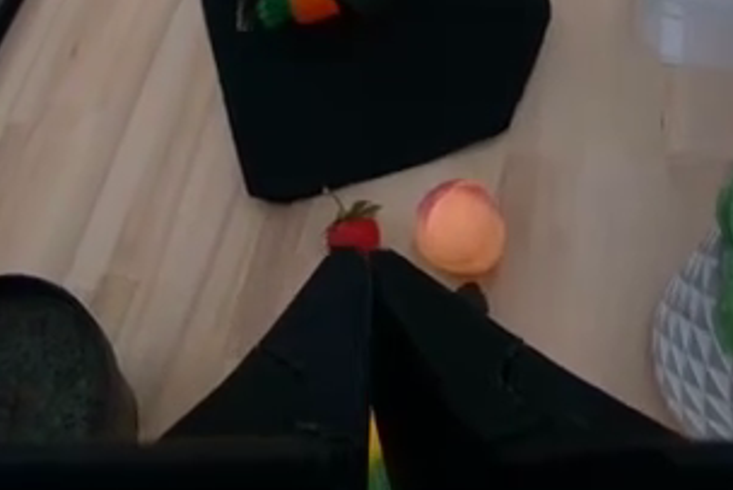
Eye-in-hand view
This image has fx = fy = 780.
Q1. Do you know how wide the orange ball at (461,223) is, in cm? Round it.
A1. 5 centimetres

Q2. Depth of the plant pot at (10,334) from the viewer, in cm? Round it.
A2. 40 centimetres

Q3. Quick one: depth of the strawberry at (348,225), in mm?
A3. 453 millimetres

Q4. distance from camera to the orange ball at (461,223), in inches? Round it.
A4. 17 inches

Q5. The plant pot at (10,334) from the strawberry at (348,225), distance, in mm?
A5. 191 millimetres

